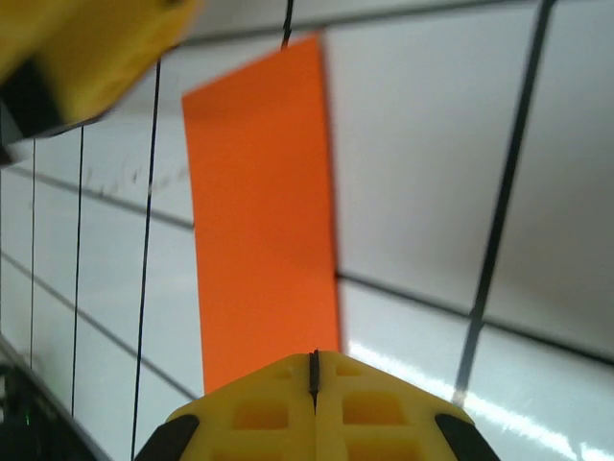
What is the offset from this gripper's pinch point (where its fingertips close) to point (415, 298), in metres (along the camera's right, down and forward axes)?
(0.038, -0.011, 0.045)

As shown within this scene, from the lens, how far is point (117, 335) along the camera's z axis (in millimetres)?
274

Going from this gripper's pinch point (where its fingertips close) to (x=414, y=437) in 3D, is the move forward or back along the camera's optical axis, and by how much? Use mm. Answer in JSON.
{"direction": "back", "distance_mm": 36}

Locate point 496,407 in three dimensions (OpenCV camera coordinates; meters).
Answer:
(0.062, 0.057, 0.123)

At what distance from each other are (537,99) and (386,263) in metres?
0.072

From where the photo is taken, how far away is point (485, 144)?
12.1cm

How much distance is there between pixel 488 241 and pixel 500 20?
69 mm

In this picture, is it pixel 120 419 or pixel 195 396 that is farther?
pixel 120 419

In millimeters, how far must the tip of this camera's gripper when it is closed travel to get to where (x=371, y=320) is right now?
61

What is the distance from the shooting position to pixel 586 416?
0.356ft

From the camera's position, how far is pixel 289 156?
0.554 feet

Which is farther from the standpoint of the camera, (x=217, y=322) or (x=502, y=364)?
(x=217, y=322)

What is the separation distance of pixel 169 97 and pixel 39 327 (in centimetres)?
29.1

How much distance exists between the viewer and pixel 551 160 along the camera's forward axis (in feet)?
0.363

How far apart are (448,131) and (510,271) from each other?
0.050 metres

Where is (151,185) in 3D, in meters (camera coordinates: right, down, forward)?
(-0.097, -0.031, 0.237)

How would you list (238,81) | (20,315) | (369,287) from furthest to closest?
(20,315)
(238,81)
(369,287)

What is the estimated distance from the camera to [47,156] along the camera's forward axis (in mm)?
335

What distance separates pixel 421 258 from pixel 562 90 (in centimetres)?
6.6

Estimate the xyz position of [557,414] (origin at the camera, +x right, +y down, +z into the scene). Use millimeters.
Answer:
(76, 54, 113)

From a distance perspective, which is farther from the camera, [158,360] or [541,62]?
[158,360]

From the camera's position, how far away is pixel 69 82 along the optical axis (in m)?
0.101

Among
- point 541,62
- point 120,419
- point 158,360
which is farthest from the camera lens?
point 120,419

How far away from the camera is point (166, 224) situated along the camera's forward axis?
0.751ft

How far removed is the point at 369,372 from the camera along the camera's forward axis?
78mm

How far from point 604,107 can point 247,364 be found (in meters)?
0.175

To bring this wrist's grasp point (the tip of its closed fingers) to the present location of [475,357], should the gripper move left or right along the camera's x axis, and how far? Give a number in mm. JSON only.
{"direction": "right", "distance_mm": 54}
